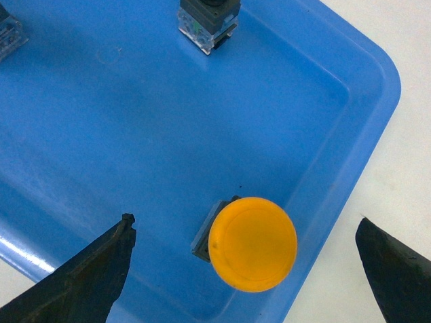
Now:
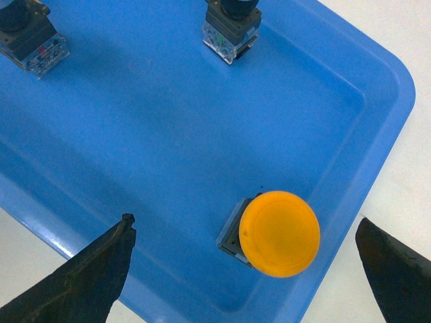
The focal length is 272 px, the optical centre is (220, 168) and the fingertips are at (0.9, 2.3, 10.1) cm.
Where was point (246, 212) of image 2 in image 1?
[216, 221]
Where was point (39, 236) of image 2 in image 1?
out of view
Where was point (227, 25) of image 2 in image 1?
[203, 11]
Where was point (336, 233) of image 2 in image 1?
[318, 235]
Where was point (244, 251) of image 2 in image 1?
[214, 265]
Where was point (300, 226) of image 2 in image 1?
[275, 237]
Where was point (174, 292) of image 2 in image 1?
[144, 301]
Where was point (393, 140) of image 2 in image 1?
[377, 136]
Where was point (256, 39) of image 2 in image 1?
[235, 27]
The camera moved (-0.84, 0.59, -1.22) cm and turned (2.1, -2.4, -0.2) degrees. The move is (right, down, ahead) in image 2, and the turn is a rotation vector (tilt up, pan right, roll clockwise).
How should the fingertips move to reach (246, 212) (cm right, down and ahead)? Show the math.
Same point in image 1: (216, 221)
Lens distortion: small
Corrected for the turn = (216, 221) rotated by (-2.1, 2.4, 0.2) degrees = (227, 231)
Parallax in x = 227 - 246 = -19 px
Pixels from centre = 227 - 220 = 7 px
Depth = (focal length * move right - pixels from centre * move ahead) / parallax = (272 * (-0.84) - 7 * (-1.22)) / (-19) = (-228.48 - (-8.54)) / (-19) = -219.94 / (-19) = 11.6 cm
Right of the camera = (x - centre x) * depth / focal length = (246 - 220) * 11.6 / 272 = 1.1 cm
Down from the camera = (y - centre y) * depth / focal length = (212 - 168) * 11.6 / 272 = 1.9 cm
From the fingertips = (right, down, depth) - fingertips = (1.1, 1.9, 11.6) - (0.9, 2.3, 10.1) = (0.2, -0.4, 1.5) cm
Would closing now pinch that exact spot? maybe
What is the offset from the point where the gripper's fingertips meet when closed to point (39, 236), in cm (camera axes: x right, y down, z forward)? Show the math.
Same point in image 1: out of view, so can't triangulate
Depth ≈ 14.5 cm
Right of the camera = (x - centre x) * depth / focal length = (39 - 220) * 14.5 / 272 = -9.6 cm
Down from the camera = (y - centre y) * depth / focal length = (236 - 168) * 14.5 / 272 = 3.6 cm
From the fingertips = (right, down, depth) - fingertips = (-9.6, 3.6, 14.5) - (0.9, 2.3, 10.1) = (-10.5, 1.3, 4.4) cm
Would closing now pinch that exact spot? no
